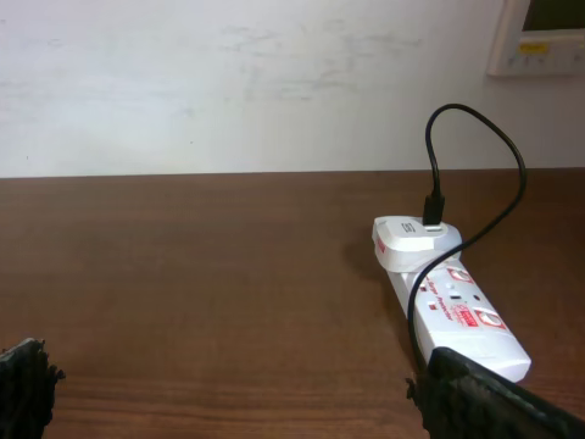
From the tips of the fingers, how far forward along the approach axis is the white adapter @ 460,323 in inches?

About 6.5 in.

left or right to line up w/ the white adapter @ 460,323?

Right.

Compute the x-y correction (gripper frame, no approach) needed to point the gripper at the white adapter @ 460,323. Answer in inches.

6.5 in to the right and 4.9 in down.

